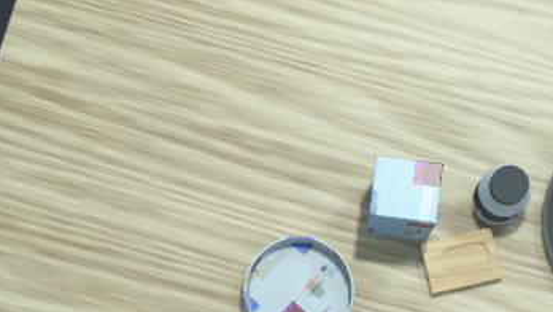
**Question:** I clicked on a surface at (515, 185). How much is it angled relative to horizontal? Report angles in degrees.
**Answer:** 0

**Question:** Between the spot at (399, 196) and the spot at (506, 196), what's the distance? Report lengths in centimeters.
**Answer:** 8.9

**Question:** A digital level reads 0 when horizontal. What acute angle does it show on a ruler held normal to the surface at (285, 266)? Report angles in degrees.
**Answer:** 90

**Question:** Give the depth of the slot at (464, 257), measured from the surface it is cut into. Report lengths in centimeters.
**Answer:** 0.4

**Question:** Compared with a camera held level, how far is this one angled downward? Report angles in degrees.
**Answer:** 79

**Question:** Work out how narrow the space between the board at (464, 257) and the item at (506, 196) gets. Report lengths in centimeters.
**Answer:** 0.5

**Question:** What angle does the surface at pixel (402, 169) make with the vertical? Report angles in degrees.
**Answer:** 90

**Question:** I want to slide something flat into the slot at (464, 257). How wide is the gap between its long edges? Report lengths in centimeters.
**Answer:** 2.2

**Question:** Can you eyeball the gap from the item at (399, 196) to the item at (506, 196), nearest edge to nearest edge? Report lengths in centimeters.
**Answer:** 3.4

